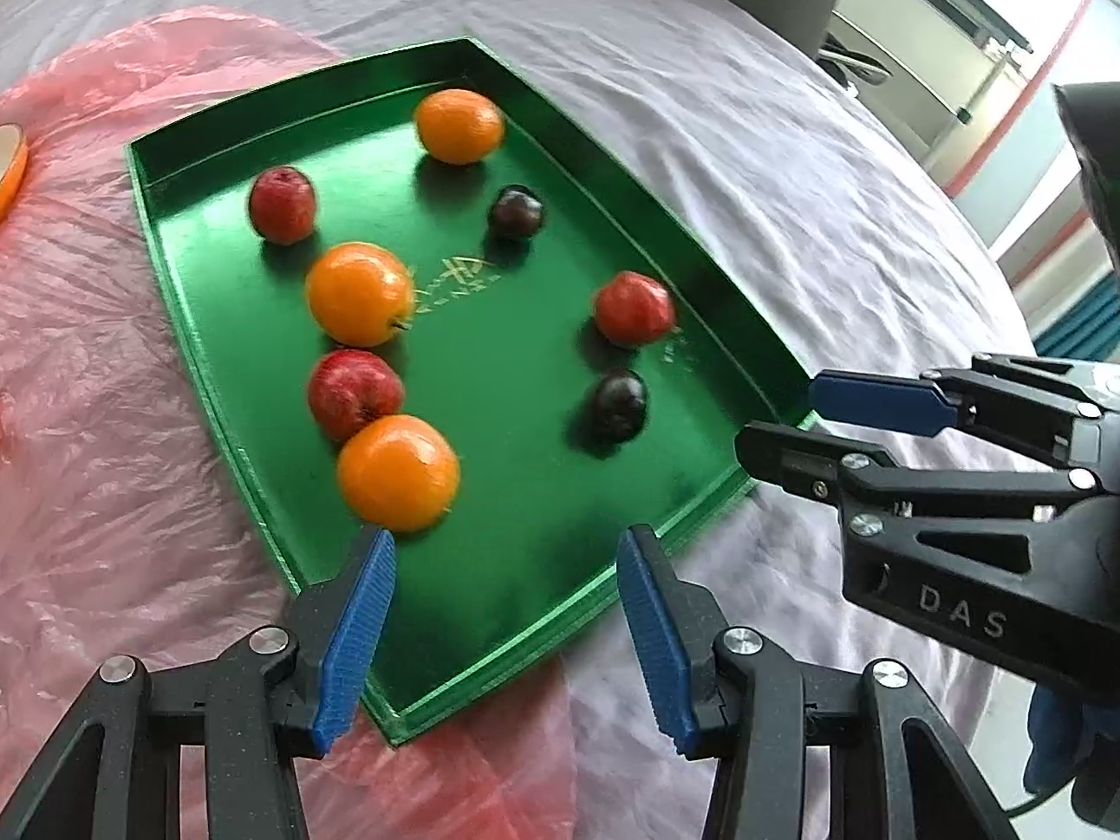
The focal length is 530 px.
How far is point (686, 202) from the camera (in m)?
0.273
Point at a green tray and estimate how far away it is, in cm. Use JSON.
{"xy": [500, 357], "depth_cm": 22.1}
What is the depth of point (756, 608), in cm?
18.7
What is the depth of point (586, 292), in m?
0.244
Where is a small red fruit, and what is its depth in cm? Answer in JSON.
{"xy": [635, 310], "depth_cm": 21.3}
